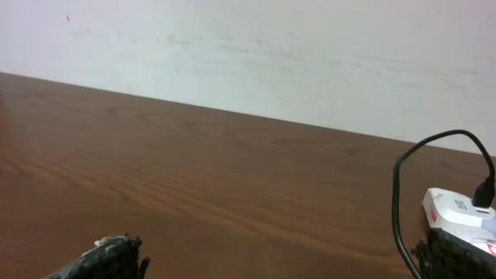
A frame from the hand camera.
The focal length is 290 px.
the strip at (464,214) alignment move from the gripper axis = Right by 21.0 centimeters, down by 11.7 centimeters
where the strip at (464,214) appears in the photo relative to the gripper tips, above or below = Above
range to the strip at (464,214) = 31.0 centimeters
